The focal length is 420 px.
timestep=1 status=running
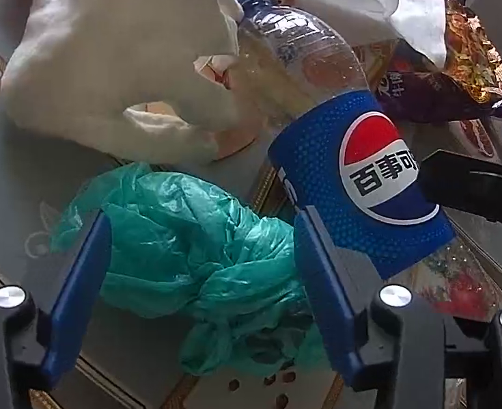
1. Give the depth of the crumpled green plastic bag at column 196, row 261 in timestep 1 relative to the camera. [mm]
134 millimeters
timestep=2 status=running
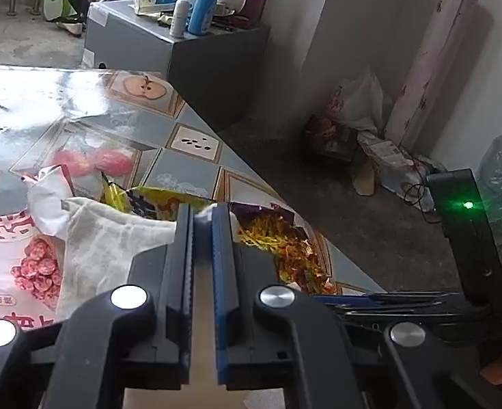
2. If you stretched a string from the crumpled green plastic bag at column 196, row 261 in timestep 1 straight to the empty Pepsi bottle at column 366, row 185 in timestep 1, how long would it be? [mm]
76 millimeters
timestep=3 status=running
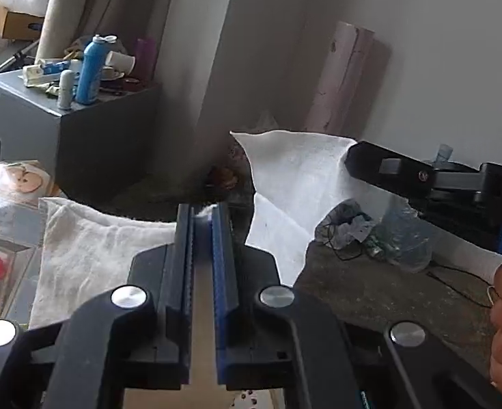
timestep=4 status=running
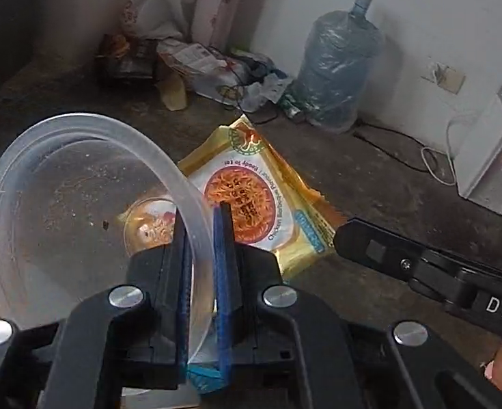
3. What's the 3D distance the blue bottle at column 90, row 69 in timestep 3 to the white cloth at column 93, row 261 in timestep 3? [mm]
1027 millimeters
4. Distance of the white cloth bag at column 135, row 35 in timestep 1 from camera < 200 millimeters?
yes
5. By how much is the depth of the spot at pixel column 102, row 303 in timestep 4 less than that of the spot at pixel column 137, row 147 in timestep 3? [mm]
1422 millimeters
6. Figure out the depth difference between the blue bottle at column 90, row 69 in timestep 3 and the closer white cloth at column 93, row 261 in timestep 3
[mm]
872 millimeters
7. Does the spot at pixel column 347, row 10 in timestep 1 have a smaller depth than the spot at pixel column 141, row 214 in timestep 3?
yes
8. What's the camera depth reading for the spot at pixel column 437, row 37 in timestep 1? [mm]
281 millimeters
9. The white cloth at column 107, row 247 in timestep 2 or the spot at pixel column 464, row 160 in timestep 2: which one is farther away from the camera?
the spot at pixel column 464, row 160 in timestep 2
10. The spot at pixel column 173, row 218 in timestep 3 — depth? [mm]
1498 millimeters
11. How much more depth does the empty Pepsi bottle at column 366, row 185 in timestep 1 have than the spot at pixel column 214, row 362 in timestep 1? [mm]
27 millimeters
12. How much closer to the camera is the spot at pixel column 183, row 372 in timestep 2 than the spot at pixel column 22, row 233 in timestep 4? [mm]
65 millimeters
